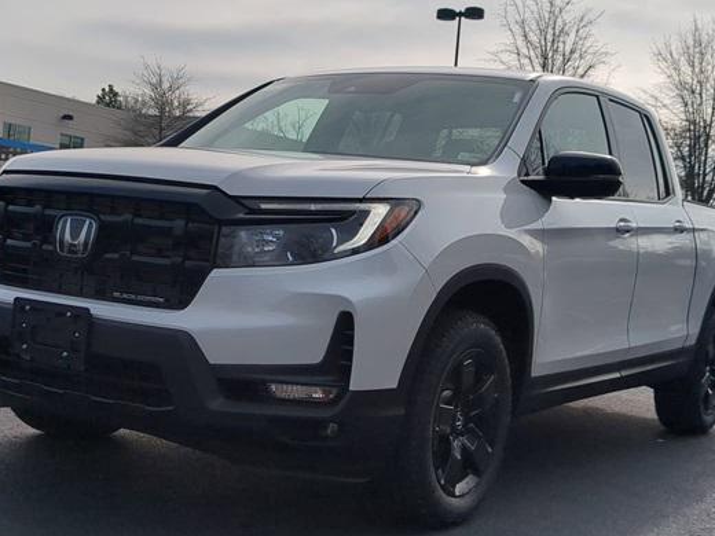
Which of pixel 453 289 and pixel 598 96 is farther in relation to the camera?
pixel 598 96

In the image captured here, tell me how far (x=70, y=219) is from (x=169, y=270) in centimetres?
49

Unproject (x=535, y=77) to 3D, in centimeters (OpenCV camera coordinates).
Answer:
(89, -95, 519)

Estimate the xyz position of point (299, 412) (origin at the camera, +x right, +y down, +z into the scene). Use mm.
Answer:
(-196, 487, 3455)

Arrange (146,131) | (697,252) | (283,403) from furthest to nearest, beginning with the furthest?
(146,131) > (697,252) > (283,403)

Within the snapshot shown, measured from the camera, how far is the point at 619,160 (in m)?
5.78

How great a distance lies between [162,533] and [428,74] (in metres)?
2.69

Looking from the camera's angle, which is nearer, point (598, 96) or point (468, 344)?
point (468, 344)

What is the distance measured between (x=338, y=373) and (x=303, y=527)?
2.96ft

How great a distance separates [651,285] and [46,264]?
326cm

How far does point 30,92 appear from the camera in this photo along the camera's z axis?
193 ft

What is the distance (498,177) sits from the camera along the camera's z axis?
14.4 ft

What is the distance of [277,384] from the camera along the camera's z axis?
136 inches

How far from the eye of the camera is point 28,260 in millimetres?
3870

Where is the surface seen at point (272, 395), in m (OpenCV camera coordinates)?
(-0.28, 0.43, 3.47)

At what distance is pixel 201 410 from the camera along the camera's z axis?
3428 mm

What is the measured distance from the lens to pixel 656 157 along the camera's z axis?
633 cm

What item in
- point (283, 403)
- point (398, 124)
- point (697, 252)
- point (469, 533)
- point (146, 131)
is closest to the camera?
point (283, 403)

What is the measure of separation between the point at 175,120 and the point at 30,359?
38.3 metres

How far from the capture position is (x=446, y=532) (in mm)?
4115

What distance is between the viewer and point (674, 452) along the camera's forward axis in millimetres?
6264

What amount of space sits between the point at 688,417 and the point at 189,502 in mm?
3657

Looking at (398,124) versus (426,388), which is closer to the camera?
(426,388)
